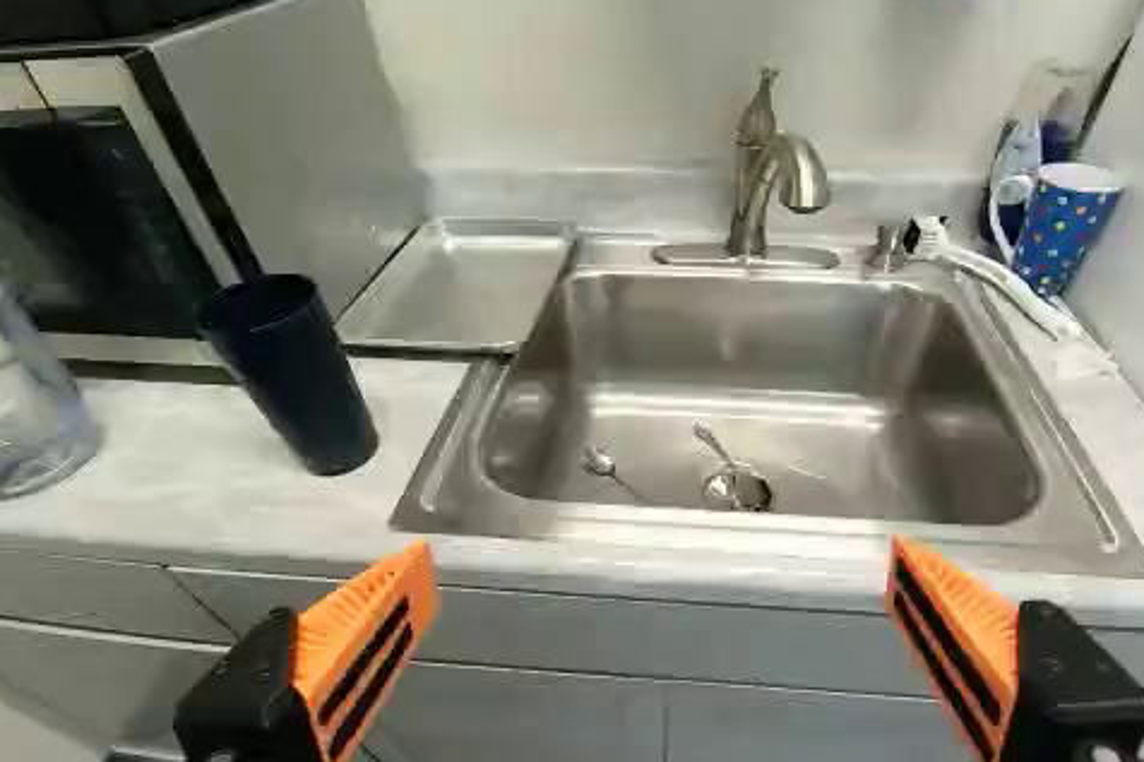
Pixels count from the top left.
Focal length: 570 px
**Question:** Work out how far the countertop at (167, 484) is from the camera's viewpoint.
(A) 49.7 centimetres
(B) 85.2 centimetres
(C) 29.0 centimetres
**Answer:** (A)

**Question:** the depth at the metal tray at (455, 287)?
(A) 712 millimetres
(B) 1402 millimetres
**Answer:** (A)

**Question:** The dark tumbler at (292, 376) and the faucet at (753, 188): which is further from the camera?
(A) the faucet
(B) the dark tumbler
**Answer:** (A)

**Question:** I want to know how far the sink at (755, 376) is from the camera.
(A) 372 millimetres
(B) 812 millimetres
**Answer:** (B)

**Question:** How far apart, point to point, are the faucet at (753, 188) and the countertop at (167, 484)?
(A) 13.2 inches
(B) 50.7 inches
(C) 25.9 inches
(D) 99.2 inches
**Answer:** (C)

